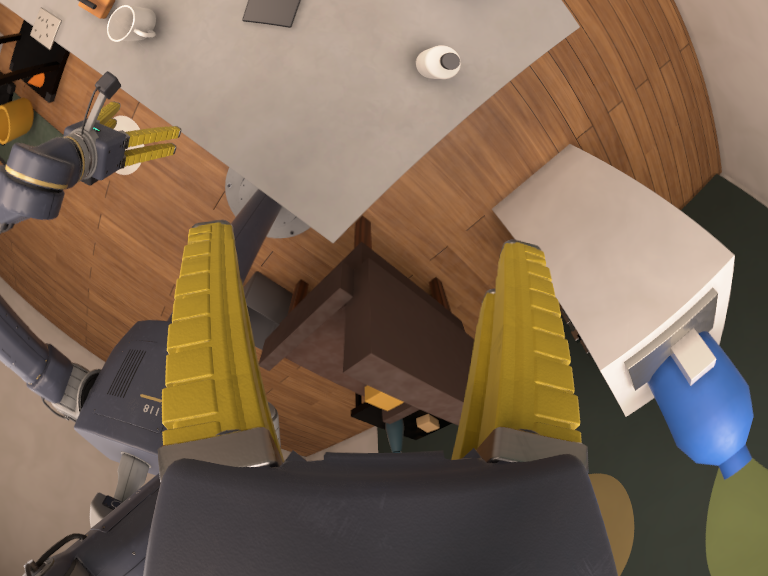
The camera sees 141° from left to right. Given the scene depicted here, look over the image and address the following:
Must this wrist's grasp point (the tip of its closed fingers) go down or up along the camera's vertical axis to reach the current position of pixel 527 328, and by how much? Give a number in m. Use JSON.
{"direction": "down", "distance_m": 0.023}

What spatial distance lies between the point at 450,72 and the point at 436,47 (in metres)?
0.056

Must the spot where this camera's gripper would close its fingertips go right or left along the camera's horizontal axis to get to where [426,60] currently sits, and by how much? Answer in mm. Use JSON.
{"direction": "right", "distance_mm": 86}

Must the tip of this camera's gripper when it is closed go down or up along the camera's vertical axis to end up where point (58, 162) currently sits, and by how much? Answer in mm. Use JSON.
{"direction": "up", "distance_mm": 115}

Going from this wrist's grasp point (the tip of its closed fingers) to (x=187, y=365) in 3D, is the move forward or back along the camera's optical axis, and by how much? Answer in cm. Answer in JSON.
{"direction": "back", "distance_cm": 8.2}

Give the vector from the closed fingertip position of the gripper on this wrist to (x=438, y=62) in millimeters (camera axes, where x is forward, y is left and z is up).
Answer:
(305, -105, 391)

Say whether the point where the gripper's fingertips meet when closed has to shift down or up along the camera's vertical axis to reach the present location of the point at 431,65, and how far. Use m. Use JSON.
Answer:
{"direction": "up", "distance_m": 0.396}

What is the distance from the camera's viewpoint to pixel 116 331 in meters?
2.081

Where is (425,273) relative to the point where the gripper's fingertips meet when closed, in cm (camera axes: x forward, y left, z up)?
(173.0, -25.8, 7.7)

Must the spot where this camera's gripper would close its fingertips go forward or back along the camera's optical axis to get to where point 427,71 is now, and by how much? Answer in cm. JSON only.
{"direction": "forward", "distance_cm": 34.4}

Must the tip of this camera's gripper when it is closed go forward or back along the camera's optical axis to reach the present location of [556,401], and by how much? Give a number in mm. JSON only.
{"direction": "back", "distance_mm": 78}

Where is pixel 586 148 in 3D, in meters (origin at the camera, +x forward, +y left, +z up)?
(1.379, -1.137, 0.783)

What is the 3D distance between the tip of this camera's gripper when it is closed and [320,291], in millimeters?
1057

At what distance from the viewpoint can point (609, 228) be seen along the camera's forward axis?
3.180 feet

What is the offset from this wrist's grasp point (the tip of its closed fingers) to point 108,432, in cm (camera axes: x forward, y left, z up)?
(21.2, 48.0, -26.6)

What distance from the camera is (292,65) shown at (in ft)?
1.800

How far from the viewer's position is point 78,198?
4.311 ft

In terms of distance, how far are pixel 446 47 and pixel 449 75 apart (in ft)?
0.186

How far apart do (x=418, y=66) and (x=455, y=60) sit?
150 mm

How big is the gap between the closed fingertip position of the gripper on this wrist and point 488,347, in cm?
6.6
